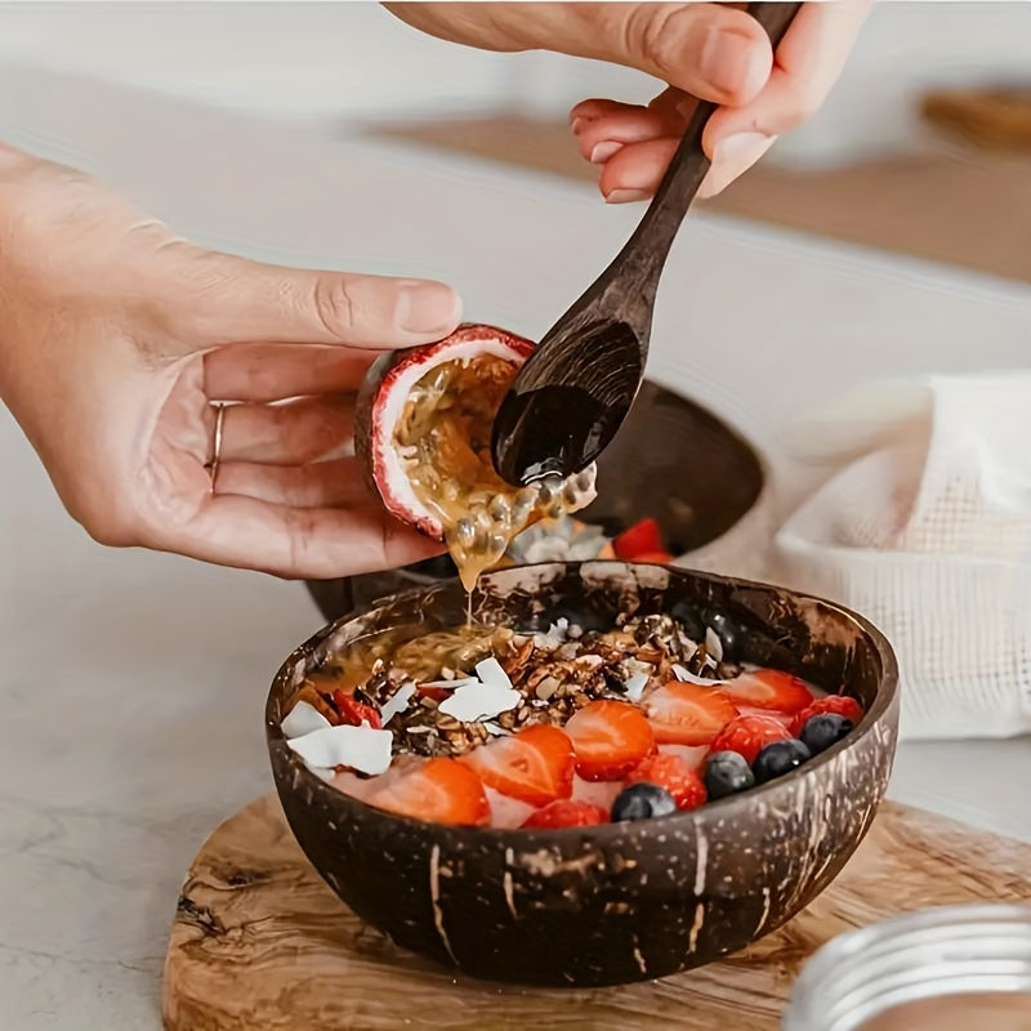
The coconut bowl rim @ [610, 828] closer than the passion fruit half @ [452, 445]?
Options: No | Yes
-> Yes
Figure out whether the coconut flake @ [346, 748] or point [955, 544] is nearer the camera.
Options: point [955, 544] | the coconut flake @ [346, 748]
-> the coconut flake @ [346, 748]
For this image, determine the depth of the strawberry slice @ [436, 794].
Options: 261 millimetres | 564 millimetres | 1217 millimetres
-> 564 millimetres
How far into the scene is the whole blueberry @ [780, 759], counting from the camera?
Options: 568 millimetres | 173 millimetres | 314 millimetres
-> 568 millimetres
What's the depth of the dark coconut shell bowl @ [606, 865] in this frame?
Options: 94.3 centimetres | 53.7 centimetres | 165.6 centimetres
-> 53.7 centimetres
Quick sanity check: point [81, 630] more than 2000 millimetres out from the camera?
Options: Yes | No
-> No
